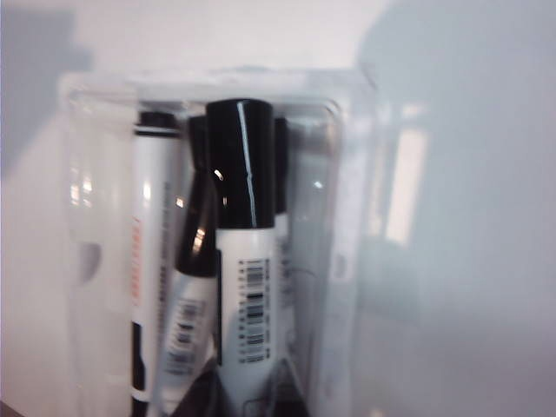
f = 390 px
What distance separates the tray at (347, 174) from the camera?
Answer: Roughly 128 mm
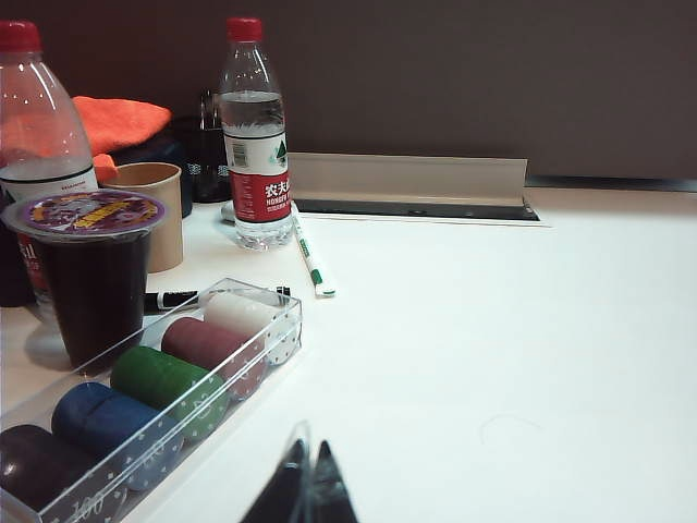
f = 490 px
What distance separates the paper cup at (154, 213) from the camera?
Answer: Roughly 340 mm
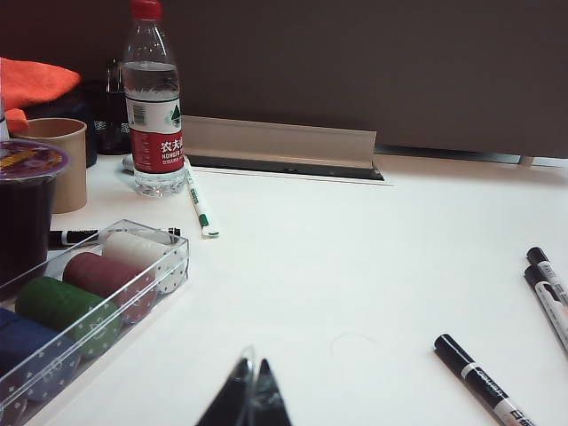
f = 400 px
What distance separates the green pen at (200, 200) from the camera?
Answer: Roughly 525 mm
